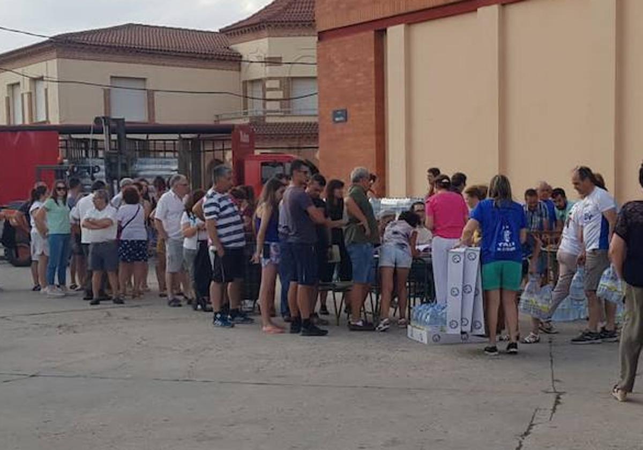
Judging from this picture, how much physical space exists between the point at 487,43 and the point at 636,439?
10247 mm

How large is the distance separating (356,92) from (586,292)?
903 cm

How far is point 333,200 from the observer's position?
1119 cm

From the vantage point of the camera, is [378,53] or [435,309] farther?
[378,53]

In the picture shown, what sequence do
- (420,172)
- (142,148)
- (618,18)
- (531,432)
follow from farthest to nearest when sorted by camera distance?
(142,148)
(420,172)
(618,18)
(531,432)

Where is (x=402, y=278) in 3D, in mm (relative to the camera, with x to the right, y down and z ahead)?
(961, 635, 11242)

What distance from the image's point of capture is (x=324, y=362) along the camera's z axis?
9297 mm

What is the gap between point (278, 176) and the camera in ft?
38.3

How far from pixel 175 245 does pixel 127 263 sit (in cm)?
99

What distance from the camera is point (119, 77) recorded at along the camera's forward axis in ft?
150

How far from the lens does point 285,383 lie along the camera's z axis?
8461 mm

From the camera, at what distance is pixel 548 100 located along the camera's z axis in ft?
49.2

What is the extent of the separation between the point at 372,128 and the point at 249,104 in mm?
30018

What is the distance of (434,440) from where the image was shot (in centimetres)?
659

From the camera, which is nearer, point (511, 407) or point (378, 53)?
point (511, 407)

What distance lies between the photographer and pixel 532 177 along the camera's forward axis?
15.3m

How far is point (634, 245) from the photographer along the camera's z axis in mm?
7520

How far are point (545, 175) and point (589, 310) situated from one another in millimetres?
5103

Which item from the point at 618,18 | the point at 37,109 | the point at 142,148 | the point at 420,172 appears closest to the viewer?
the point at 618,18

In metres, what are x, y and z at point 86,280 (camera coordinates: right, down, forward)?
(-3.72, 0.88, 14.91)

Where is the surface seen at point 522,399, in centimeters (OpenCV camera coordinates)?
(164, 143, 771)

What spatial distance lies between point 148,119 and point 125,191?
3316 centimetres

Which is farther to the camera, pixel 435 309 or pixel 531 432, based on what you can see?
pixel 435 309
